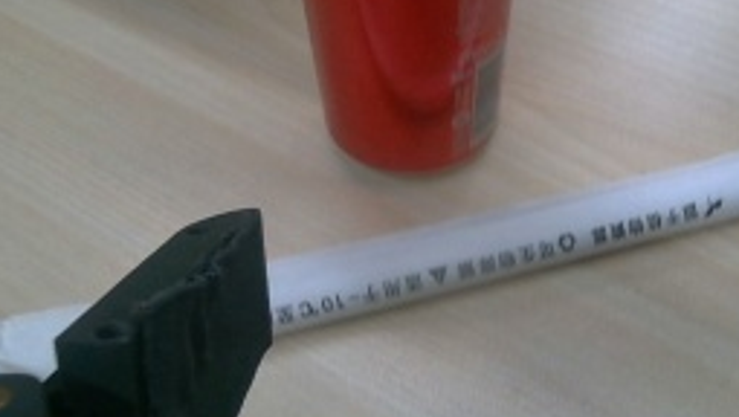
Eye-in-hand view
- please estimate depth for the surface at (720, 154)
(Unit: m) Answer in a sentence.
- From the look of it, the surface at (720, 154) is 0.194 m from the camera.
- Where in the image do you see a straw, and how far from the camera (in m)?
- (520, 247), 0.167 m
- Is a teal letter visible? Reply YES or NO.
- NO.
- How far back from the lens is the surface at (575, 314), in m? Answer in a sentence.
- The range from the camera to the surface at (575, 314) is 0.167 m.
